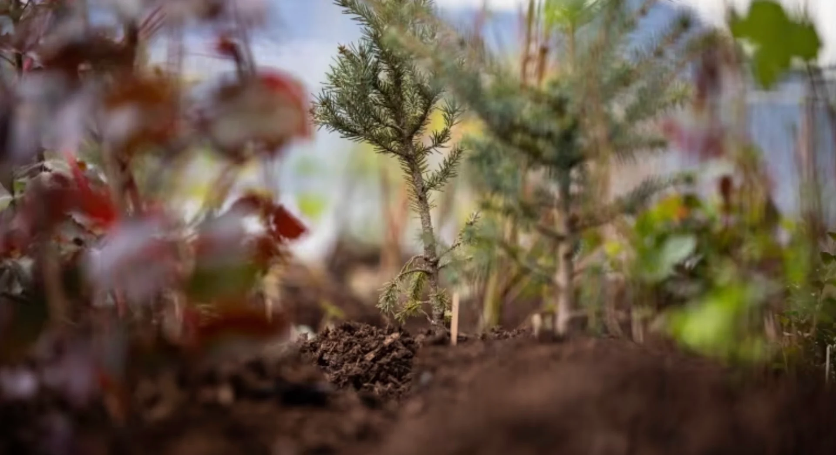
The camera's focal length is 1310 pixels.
Where along the depth axis is the tree stem at column 428, row 247, counting from the camera? Report lengths in cm.
Answer:
102.0 cm.
Depth check: is the red leaf at column 231, row 328 in front of the wooden stake at column 455, row 320 from the camera's point of view?
Answer:
Yes.
Which is farther out, the mound of dark soil at column 365, row 358 or point column 10, row 365?
Answer:
The mound of dark soil at column 365, row 358.
Estimate the distance from the camera to point column 146, row 112. Report lengths in cm.
Answer:
69.0 cm.
Depth reading at point column 593, row 26? Report lengths in cm.
Answer:
84.6 cm.
how far away is point column 607, row 32 from the camera in this shot
Report lengths in cm.
Answer:
82.2 cm.
